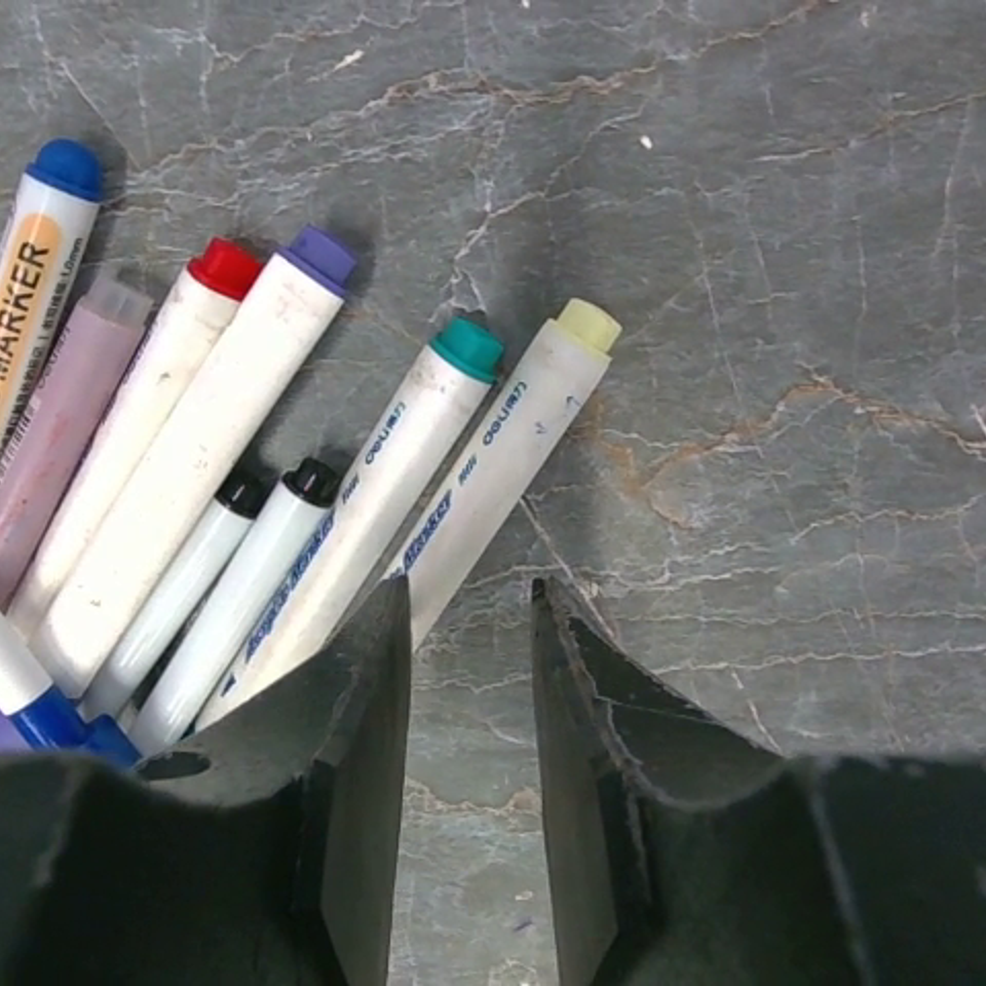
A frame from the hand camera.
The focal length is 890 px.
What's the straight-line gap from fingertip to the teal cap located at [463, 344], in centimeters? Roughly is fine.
about 4cm
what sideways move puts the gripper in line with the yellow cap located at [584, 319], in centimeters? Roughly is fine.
right 2cm
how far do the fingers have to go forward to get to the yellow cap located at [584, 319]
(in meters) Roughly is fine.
about 0.04m
